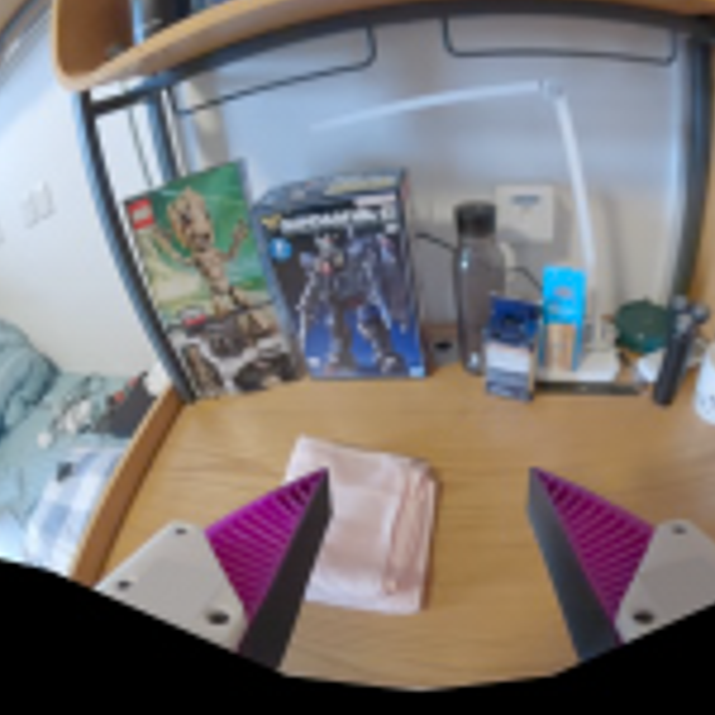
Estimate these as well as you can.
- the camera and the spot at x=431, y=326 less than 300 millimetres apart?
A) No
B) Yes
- A)
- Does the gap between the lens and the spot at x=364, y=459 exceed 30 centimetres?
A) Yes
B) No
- A)
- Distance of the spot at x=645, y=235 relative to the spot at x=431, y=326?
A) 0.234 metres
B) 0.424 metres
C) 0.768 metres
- B)
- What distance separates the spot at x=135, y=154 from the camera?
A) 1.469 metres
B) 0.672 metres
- B)
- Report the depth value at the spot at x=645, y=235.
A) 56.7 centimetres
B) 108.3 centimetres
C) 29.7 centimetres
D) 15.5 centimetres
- A)
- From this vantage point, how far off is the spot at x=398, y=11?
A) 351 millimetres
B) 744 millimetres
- A)
